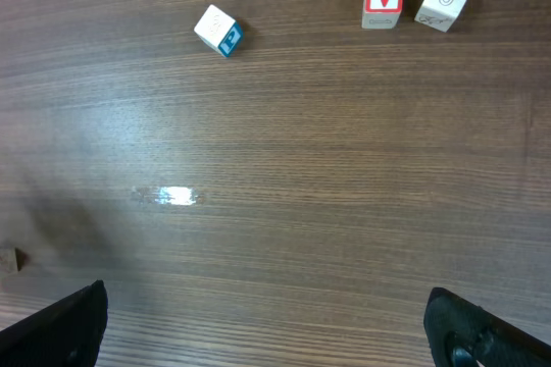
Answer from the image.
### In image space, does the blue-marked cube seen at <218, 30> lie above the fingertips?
yes

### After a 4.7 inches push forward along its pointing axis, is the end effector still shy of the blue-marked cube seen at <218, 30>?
yes

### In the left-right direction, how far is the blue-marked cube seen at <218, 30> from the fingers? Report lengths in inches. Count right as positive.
-1.8

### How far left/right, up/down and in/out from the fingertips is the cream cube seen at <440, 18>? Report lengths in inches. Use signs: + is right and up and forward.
(+5.8, +3.2, +9.7)

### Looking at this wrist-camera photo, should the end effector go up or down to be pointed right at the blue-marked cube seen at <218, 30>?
up

